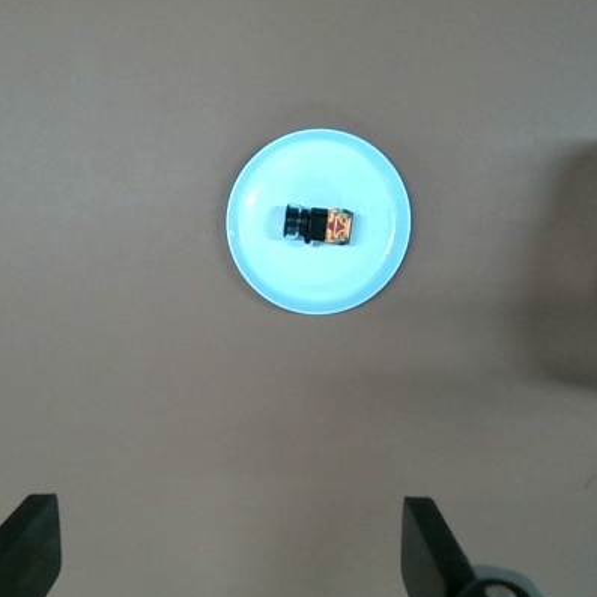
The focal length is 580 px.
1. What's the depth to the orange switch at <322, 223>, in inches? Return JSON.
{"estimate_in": 22.5}
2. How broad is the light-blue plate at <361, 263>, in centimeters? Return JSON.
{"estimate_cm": 18.7}
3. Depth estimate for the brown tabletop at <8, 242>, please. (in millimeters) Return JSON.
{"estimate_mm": 618}
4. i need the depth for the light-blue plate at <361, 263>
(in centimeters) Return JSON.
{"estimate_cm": 60.3}
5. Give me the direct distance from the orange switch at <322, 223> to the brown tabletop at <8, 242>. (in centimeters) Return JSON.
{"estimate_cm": 33.3}
